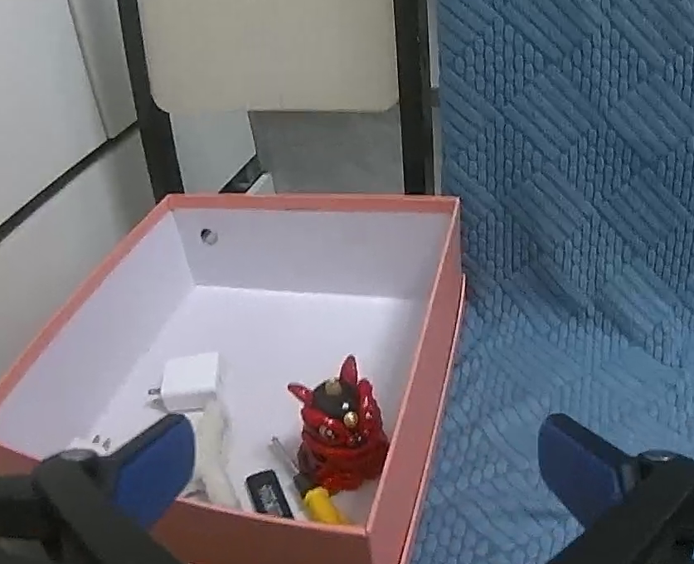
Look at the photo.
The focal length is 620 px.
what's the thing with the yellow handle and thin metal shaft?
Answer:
a screwdriver
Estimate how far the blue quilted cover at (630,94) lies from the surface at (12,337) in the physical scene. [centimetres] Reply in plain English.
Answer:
The actual distance between the surface at (12,337) and the blue quilted cover at (630,94) is close to 70.3 centimetres.
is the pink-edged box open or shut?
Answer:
It's open at the top, with its inside visible.
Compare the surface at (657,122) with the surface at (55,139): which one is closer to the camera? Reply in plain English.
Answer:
Weighing the surface at (657,122) against the surface at (55,139) for camera distance, the nearer is the surface at (657,122).
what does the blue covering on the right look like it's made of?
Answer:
It looks like a textured, quilted fabric.
